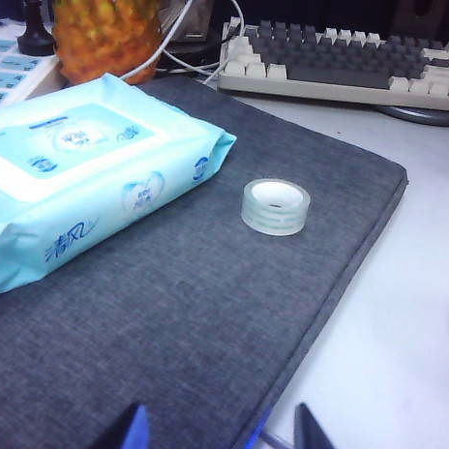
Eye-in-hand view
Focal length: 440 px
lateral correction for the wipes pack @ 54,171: left by 10.8 cm
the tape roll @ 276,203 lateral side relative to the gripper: right
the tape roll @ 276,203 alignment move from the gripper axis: right by 1.7 cm, down by 4.6 cm
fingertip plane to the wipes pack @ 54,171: 16.8 cm
